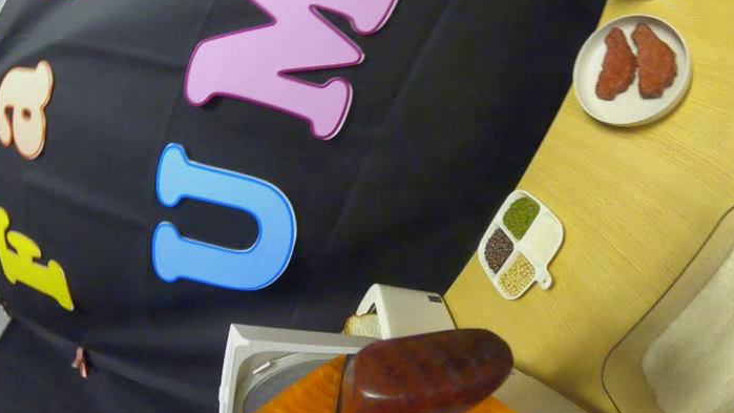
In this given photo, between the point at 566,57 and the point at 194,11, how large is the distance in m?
0.713

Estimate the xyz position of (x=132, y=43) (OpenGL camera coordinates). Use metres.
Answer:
(-0.442, 0.344, -0.446)

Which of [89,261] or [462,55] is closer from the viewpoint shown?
[462,55]

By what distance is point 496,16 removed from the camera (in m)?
0.495

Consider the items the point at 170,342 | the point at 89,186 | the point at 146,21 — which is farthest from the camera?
the point at 170,342

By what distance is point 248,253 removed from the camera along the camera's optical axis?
2.187 ft

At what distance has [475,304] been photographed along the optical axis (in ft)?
1.923

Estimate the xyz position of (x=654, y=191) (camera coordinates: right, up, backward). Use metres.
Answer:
(0.340, 0.020, -0.292)

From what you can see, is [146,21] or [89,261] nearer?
[146,21]

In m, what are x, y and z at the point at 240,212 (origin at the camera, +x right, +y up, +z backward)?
(-0.247, -0.014, -0.630)

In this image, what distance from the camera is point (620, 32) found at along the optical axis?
1.087 feet

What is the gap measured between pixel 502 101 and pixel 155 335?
98.2 cm

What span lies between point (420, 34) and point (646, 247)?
1.653 ft

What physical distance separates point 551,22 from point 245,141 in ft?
2.126

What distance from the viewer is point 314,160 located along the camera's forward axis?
0.600 m

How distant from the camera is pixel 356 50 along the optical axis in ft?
1.690

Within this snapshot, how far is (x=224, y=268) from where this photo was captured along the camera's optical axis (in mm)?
666

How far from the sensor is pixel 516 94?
1.862ft

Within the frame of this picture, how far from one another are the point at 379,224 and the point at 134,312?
2.102ft

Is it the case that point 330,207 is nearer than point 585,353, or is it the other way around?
point 585,353

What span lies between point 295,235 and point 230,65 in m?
0.389

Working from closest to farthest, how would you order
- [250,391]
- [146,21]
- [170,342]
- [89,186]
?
[250,391]
[146,21]
[89,186]
[170,342]

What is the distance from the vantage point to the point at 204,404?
0.710 meters
